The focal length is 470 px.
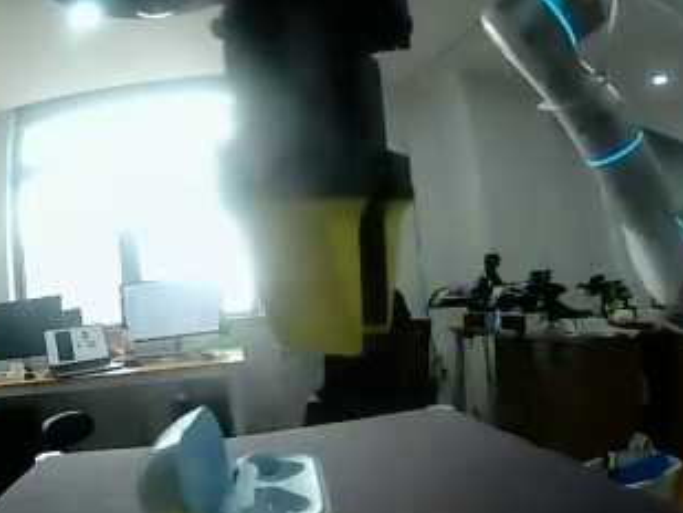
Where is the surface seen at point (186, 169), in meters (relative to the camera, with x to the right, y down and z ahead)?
(-0.951, -0.583, 2.813)

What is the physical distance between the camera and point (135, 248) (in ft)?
8.872

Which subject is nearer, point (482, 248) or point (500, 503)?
point (500, 503)

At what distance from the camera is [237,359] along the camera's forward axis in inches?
81.40

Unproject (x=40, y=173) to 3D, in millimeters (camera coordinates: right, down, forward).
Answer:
(-1932, -657, 2602)

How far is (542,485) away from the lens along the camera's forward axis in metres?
0.398

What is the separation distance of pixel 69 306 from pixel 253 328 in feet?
3.934

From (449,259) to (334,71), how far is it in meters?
3.042

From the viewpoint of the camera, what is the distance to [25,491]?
42.7cm

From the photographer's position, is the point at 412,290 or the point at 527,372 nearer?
the point at 527,372

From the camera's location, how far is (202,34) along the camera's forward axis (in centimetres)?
238.5

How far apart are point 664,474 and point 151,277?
280.3cm

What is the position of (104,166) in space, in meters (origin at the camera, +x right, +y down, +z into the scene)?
(-1.477, -0.643, 2.698)

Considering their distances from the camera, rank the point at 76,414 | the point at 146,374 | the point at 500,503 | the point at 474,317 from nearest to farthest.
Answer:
1. the point at 500,503
2. the point at 76,414
3. the point at 146,374
4. the point at 474,317

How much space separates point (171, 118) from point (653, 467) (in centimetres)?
309.9

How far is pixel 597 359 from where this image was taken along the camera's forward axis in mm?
1554

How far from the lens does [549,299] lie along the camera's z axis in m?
1.989

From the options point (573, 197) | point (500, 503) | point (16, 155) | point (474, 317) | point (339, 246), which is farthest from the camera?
point (573, 197)

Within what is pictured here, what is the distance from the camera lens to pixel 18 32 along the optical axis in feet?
5.967

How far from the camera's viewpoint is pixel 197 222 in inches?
110.44

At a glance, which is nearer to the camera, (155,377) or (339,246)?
(339,246)

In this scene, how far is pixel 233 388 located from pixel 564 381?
152.0 cm

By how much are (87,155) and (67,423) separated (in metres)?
1.840
